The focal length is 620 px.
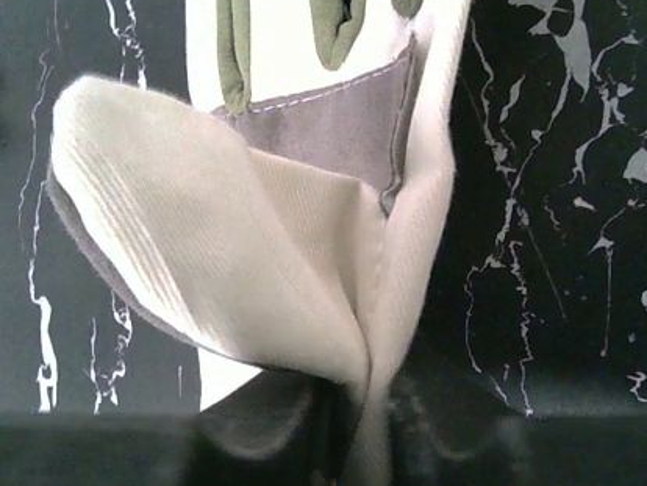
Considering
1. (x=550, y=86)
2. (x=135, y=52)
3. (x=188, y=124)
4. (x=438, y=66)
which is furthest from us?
(x=135, y=52)

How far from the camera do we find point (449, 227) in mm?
164

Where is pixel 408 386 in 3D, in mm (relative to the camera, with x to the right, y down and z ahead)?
(13, 21, 91)

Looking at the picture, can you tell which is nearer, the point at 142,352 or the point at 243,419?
the point at 243,419

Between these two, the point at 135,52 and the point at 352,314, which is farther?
the point at 135,52

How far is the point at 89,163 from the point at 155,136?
0.038 ft

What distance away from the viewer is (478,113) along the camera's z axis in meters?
0.158

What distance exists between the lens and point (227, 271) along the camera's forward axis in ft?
0.300

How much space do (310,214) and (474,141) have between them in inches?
2.58

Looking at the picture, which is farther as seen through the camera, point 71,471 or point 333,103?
point 333,103

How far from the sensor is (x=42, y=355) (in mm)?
268

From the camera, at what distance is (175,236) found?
0.293 ft

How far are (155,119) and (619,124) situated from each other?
10.5 cm

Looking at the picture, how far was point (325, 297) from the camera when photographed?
102 millimetres

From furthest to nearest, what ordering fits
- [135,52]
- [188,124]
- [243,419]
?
[135,52] > [188,124] > [243,419]

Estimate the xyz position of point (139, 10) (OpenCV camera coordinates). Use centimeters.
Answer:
(-6.6, -8.4, 22.6)

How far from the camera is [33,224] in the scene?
26.7 centimetres

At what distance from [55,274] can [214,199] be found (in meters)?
0.190

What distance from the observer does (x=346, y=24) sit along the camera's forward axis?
15.9cm

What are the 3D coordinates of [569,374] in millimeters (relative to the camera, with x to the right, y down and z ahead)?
(61, 33, 148)

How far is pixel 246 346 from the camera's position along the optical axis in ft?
0.301

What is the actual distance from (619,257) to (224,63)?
0.404 ft

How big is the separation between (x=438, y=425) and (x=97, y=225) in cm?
5.2
